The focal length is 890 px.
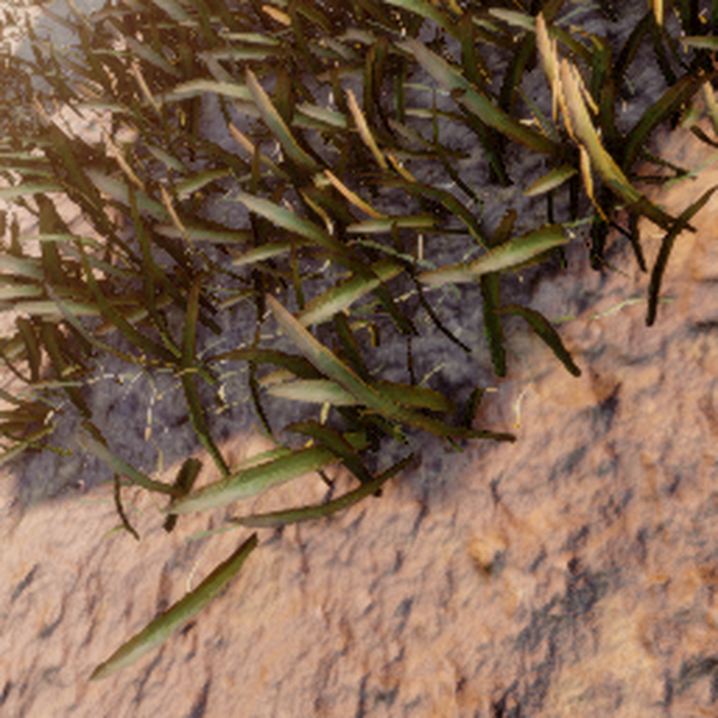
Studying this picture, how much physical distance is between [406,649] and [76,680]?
1.47m

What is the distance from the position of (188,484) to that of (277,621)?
0.66m

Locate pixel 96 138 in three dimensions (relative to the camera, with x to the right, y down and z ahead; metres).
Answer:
(-1.87, -1.64, 6.63)

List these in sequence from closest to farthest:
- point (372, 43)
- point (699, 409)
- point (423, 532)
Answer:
point (699, 409), point (423, 532), point (372, 43)

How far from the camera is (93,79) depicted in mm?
6831

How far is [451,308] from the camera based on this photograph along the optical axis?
132 inches

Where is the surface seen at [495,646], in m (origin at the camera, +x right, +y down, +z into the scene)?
(0.39, 0.75, 2.62)

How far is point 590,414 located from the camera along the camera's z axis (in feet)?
8.95

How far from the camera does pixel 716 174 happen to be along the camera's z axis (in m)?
2.80

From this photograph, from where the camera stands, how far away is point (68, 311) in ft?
13.7

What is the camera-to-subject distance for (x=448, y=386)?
318cm

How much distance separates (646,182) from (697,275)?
38cm

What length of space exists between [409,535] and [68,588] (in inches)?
66.2

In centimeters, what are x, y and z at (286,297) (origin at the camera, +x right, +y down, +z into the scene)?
(-30, -30, 409)

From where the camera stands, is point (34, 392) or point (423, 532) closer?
point (423, 532)

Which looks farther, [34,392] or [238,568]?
[34,392]

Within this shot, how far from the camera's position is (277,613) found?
321 centimetres

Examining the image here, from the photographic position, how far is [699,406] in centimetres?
249

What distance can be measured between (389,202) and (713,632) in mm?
2293

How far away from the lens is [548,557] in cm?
263

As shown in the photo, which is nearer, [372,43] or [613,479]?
[613,479]

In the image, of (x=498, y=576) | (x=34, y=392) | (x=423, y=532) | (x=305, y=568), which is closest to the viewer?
(x=498, y=576)

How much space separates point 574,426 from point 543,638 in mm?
586
